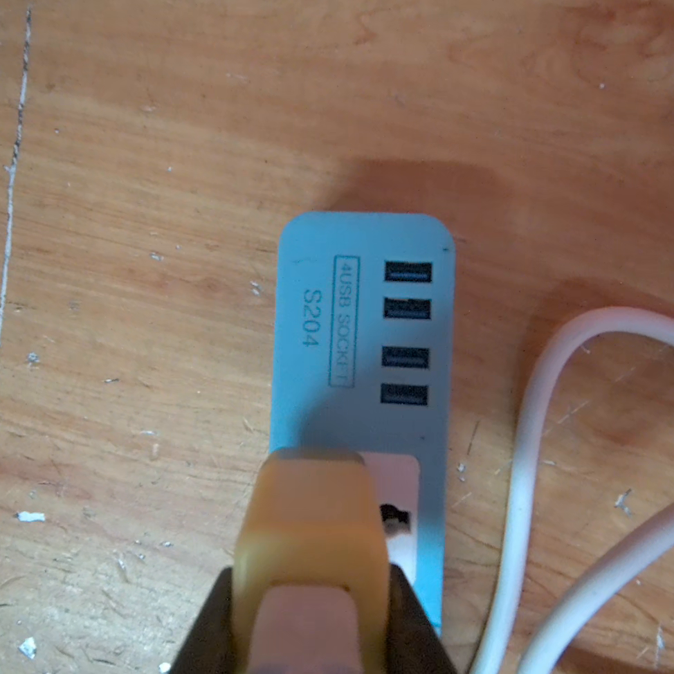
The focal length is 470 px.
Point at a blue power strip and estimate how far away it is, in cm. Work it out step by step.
Position in the image: (365, 275)
Endpoints: (271, 416), (447, 423)
Apparent size = √((447 − 271)² + (423 − 416)²) = 176 px
Physical size ≈ 4.8 cm
Distance = focal length × physical size ÷ apparent size = 470 × 4.8 ÷ 176 = 12.8 cm
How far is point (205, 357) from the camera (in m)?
0.163
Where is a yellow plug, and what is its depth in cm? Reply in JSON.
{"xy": [309, 538], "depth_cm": 7.7}
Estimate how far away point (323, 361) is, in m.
0.128
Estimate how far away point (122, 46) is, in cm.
16.8
